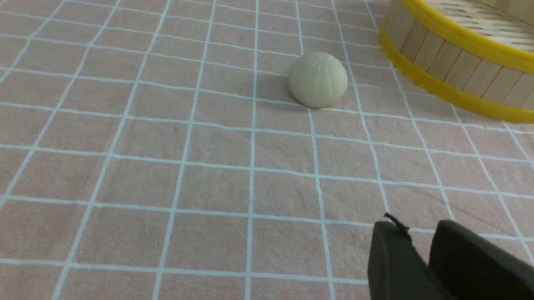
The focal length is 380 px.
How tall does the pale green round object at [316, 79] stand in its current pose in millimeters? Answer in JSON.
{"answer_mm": 37}
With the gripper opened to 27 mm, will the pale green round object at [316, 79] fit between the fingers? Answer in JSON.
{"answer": false}
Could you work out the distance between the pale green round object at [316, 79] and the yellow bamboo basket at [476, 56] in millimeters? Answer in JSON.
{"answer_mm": 147}
